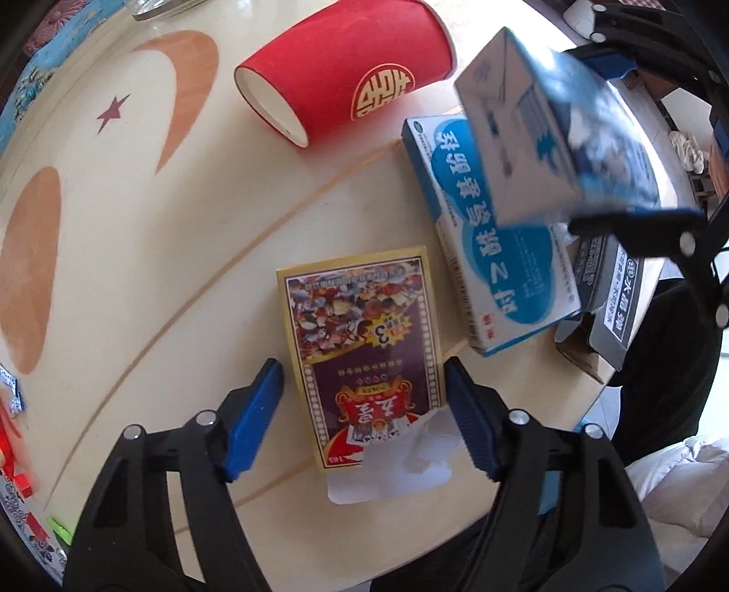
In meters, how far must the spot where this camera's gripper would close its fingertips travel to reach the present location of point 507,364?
0.08

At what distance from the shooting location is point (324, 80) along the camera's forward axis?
81 millimetres

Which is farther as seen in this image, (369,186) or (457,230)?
(369,186)

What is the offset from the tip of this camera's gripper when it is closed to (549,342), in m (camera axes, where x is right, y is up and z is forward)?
(0.106, 0.006, 0.004)

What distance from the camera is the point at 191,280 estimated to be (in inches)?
4.68

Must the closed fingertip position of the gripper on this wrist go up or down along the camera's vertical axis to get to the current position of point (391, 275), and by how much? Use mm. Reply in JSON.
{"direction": "up", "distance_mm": 41}

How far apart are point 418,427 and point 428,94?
176mm

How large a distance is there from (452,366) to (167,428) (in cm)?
15.1

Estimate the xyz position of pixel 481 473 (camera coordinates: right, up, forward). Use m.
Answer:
(0.068, -0.106, 0.129)

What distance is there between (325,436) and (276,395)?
0.085 feet

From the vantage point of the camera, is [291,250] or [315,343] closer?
[315,343]

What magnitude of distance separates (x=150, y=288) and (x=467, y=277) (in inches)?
6.06

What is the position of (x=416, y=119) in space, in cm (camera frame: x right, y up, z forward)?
(2.4, 8.1, 11.1)

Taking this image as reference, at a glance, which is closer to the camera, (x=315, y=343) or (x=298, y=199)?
(x=315, y=343)

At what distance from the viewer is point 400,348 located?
0.336ft

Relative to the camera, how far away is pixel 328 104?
88 mm

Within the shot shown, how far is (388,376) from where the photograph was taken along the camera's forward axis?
0.334 feet

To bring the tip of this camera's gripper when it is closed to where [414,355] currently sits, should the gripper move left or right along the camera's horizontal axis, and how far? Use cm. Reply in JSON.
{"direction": "right", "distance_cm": 1.9}

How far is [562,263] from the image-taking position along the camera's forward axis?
0.353ft

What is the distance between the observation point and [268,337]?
0.12 m

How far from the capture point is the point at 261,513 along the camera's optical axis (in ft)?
0.38

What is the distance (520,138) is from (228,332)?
0.14 metres

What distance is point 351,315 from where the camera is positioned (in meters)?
0.10

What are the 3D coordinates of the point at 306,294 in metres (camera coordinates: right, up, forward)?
(-0.021, 0.000, 0.101)

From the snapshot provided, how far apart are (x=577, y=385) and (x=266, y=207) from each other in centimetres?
21.1
